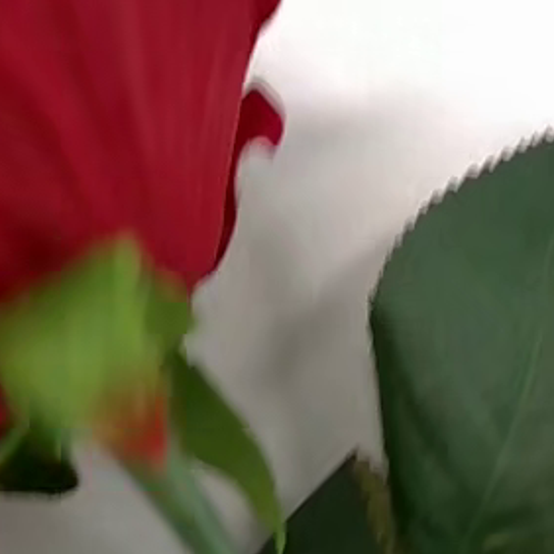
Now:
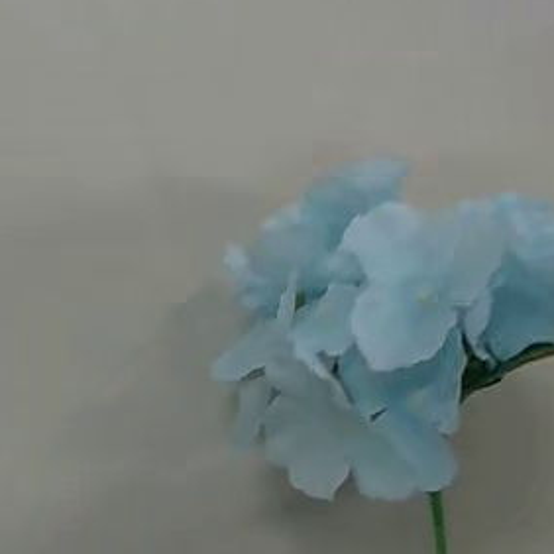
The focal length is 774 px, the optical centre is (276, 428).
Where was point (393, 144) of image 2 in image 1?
out of view
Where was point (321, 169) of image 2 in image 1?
out of view
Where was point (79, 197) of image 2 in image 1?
out of view
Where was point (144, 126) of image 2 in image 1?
out of view
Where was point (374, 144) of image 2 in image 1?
out of view
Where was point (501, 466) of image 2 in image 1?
out of view
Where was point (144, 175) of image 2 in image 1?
out of view
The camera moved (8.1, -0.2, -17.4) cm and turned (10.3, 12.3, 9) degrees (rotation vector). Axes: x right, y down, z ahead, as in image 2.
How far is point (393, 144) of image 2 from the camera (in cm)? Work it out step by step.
In image 1: out of view, so can't triangulate
Depth ≈ 38.8 cm
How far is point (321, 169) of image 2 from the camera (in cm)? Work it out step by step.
In image 1: out of view, so can't triangulate
Depth ≈ 37.0 cm
